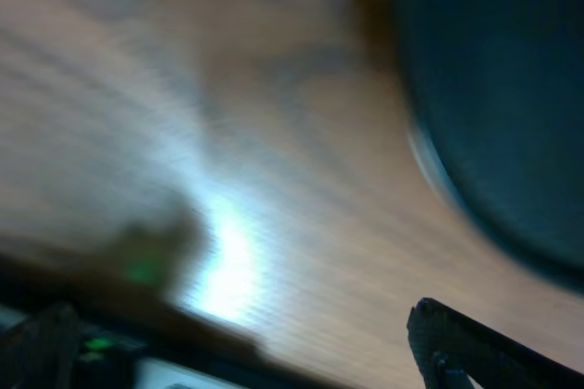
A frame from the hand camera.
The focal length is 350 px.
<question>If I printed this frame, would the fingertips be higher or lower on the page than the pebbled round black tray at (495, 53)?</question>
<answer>lower</answer>
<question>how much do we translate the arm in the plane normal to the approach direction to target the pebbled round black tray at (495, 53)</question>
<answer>right by 125 mm; up by 59 mm</answer>
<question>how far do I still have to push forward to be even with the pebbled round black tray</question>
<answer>115 mm</answer>
